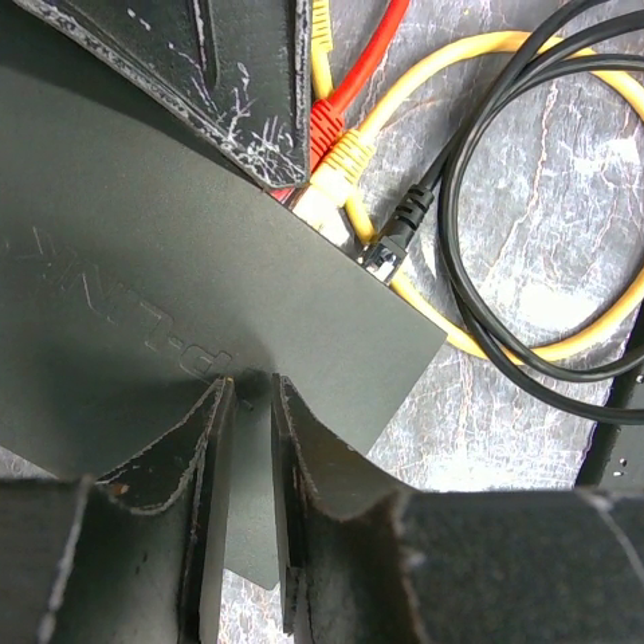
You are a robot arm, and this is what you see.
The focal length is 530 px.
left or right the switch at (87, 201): left
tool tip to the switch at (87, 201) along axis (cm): 4.3
